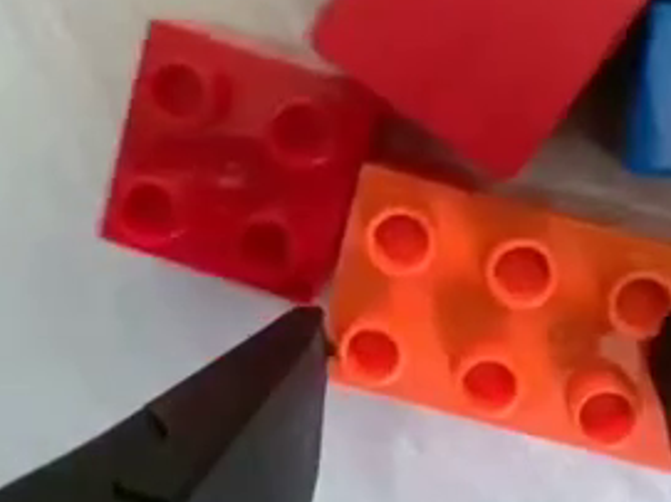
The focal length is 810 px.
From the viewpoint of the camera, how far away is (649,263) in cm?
9.9

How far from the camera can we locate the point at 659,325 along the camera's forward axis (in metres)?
0.101

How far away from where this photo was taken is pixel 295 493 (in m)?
0.088

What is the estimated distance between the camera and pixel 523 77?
85mm

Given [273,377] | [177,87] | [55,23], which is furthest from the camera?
[55,23]

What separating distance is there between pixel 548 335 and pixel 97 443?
59mm

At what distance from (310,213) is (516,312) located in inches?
1.17

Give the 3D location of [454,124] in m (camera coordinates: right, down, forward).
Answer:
(0.013, -0.014, 0.088)

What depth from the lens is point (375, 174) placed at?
0.334 ft

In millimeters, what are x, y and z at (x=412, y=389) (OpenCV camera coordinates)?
(11, 19, 110)

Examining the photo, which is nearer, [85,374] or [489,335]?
[489,335]

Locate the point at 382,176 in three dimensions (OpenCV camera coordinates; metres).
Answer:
(0.006, -0.009, 0.102)

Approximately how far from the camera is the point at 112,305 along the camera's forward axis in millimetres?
135

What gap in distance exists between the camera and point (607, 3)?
8.1 centimetres

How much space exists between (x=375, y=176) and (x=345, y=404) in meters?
0.046

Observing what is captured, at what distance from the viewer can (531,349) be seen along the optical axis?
0.105 meters

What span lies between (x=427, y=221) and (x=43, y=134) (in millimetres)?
65

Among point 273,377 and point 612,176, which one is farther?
point 612,176

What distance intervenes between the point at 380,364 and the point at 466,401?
0.041ft

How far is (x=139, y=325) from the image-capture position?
5.33 inches

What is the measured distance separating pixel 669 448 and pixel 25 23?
0.367ft

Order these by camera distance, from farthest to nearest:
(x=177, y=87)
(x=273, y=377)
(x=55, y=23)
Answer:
1. (x=55, y=23)
2. (x=177, y=87)
3. (x=273, y=377)
